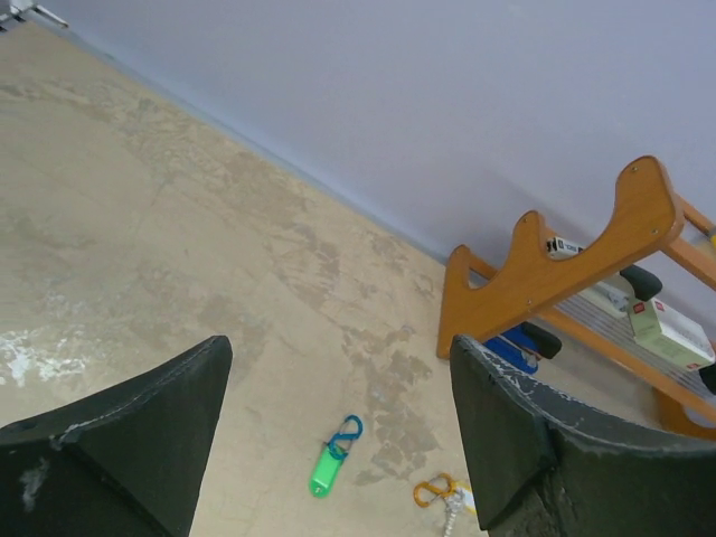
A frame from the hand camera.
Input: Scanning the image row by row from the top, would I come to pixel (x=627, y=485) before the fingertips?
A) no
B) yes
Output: A) no
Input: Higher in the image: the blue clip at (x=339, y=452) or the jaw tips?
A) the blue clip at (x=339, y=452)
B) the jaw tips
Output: B) the jaw tips
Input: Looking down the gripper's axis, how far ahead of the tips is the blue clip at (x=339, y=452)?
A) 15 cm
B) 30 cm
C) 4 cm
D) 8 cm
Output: D) 8 cm
